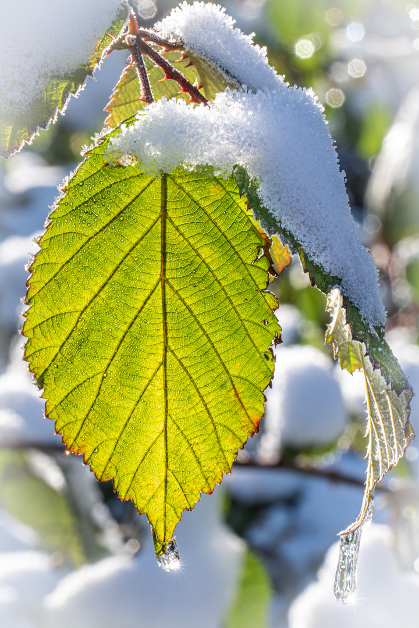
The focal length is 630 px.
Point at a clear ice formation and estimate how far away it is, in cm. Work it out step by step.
Location: (348, 562)
Edges: (340, 602), (371, 499)
Span in the image = sqrt((371 - 340)^2 + (602 - 499)^2) = 108 px
Actual span: about 2.0 cm
Distance = focal length * actual span / span in the image = 630 * 2.0 / 108 = 11.7 cm
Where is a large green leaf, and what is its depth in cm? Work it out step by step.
Location: (152, 330)
Edges: (117, 129), (167, 538)
Span in the image = sqrt((167 - 117)^2 + (538 - 129)^2) = 412 px
Actual span: about 6.4 cm
Distance = focal length * actual span / span in the image = 630 * 6.4 / 412 = 9.8 cm
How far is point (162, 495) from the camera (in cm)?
10.2
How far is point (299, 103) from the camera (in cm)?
9.9
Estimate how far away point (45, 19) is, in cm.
10.2
